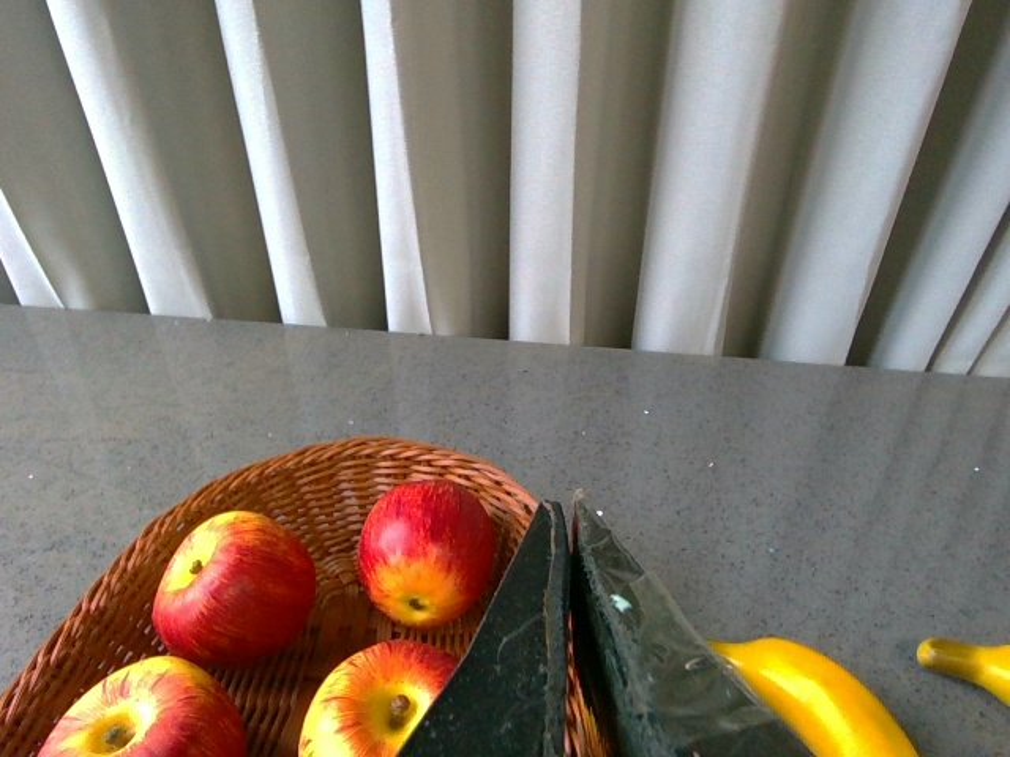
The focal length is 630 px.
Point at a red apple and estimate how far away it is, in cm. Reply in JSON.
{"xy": [237, 590], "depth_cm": 28.4}
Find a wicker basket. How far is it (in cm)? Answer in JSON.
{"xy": [321, 489], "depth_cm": 38.7}
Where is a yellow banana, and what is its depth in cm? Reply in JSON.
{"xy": [811, 693], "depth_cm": 30.0}
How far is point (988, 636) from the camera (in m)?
0.362
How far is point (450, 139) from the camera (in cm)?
54.4
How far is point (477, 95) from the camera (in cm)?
53.9
